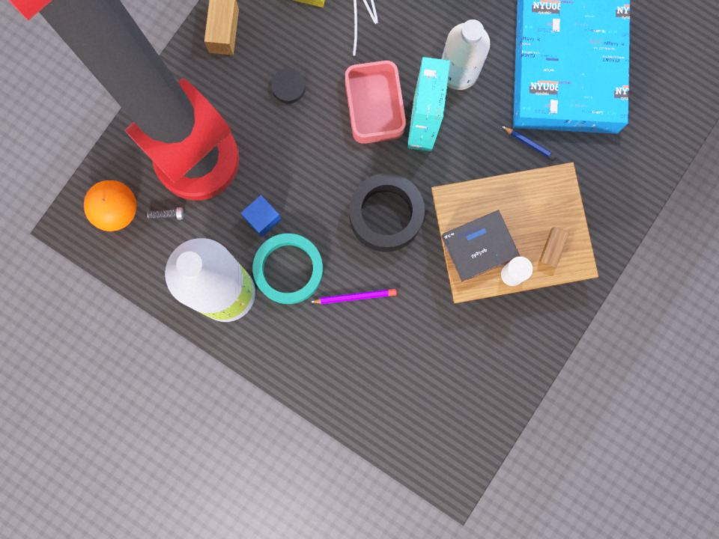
please estimate depth for the block at x=553, y=248
=> Roughly 1.28m
Is the box at x=428, y=103 in front of the point at x=37, y=21, as seen from the camera? Return a boolean.
=> True
What distance is the point at x=576, y=93 from the camera at?
=> Roughly 1.34m
Which of the point at x=532, y=236 and the point at x=712, y=331 is at the greater distance from the camera?
=> The point at x=712, y=331
What depth would a depth sensor at the camera report for the point at x=178, y=341?
=> Roughly 2.12m
